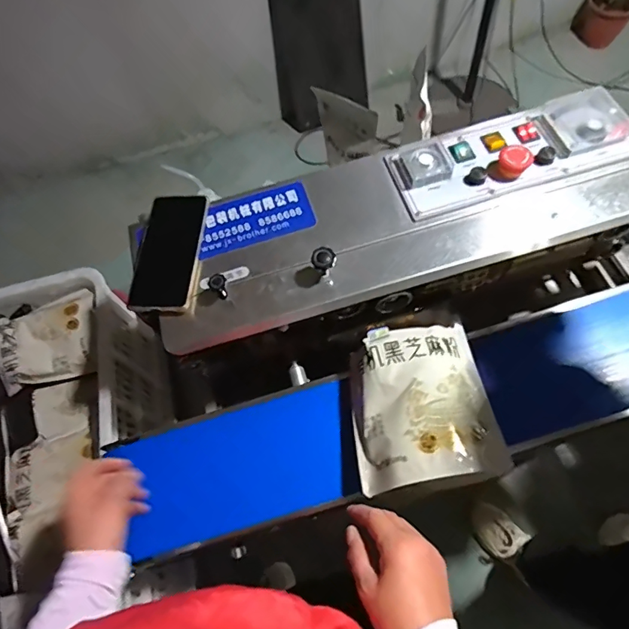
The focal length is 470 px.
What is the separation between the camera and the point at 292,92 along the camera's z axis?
181.6 centimetres

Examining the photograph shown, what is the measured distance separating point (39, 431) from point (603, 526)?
1.30 metres

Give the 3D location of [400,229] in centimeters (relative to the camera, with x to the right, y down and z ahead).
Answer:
(10.2, -10.1, 55.2)

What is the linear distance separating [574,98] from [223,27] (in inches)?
63.41

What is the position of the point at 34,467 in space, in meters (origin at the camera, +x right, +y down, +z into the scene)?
(-0.429, 0.235, 0.715)

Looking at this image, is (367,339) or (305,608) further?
(367,339)

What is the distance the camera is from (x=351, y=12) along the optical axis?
166.3 centimetres

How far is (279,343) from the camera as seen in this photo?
60.2cm

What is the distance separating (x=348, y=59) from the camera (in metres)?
1.80

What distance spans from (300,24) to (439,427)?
157.6cm

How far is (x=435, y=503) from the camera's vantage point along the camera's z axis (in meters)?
1.23

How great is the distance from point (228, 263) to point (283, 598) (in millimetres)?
357

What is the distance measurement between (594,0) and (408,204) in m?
2.08

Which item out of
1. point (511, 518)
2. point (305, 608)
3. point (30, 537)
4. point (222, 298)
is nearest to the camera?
point (305, 608)

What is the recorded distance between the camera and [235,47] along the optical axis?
1867 millimetres

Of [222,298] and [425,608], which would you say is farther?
[222,298]

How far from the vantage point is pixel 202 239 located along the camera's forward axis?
0.57 metres

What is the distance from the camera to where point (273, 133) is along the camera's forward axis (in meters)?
1.89

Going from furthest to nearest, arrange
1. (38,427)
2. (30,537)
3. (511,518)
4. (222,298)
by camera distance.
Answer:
1. (511,518)
2. (38,427)
3. (30,537)
4. (222,298)

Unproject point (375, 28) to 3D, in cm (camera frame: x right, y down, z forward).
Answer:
(23.2, -108.2, 176.4)

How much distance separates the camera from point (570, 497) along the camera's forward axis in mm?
1272

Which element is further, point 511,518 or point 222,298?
point 511,518

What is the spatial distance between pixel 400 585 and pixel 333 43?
1.81 m
